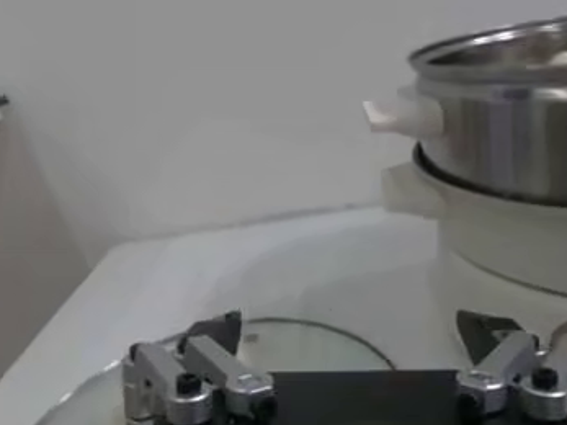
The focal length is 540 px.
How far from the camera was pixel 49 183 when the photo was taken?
2.433ft

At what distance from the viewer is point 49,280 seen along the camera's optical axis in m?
0.792

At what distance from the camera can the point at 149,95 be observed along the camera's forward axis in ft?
2.268

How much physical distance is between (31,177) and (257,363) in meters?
0.467

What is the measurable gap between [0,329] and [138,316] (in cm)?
37.9

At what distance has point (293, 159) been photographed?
710mm

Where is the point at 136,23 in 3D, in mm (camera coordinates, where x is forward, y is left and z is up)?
(661, 179, 230)

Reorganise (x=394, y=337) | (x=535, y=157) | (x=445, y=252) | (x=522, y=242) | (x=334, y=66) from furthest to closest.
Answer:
(x=334, y=66) → (x=394, y=337) → (x=445, y=252) → (x=522, y=242) → (x=535, y=157)

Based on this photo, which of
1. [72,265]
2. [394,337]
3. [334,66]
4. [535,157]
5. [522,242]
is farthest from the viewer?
[72,265]

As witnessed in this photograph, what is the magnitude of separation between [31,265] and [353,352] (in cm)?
54.5

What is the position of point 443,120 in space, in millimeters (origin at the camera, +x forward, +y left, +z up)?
(324, -99, 57)

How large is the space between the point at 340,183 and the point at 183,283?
24.5cm

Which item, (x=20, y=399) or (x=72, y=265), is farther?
(x=72, y=265)

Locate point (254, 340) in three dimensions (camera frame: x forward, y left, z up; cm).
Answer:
(46.4, 2.4, -10.9)

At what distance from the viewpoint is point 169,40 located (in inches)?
26.19

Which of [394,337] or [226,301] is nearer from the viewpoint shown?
[394,337]

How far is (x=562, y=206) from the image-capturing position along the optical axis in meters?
0.270

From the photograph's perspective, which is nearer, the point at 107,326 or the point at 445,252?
the point at 445,252

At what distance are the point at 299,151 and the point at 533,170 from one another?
447 mm

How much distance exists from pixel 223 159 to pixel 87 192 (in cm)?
19.1

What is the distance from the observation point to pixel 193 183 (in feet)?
2.396

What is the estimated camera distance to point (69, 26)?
0.668m

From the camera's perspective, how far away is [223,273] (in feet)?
2.019
